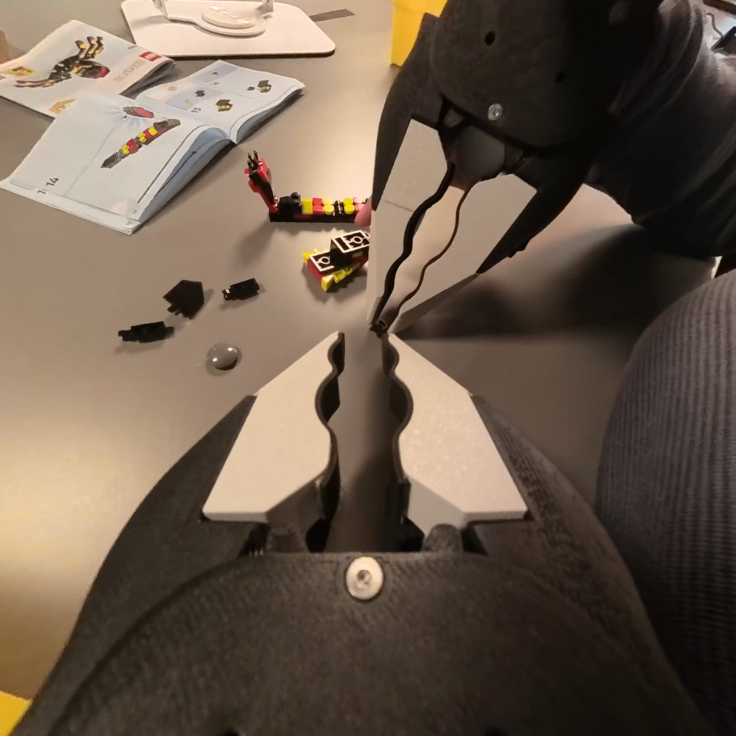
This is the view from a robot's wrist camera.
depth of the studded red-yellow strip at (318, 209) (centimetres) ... 23.2
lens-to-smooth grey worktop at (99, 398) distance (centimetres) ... 15.6
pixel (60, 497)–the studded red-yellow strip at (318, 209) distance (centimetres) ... 22.3
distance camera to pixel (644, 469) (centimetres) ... 13.8
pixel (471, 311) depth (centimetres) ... 21.7
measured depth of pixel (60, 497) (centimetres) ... 13.4
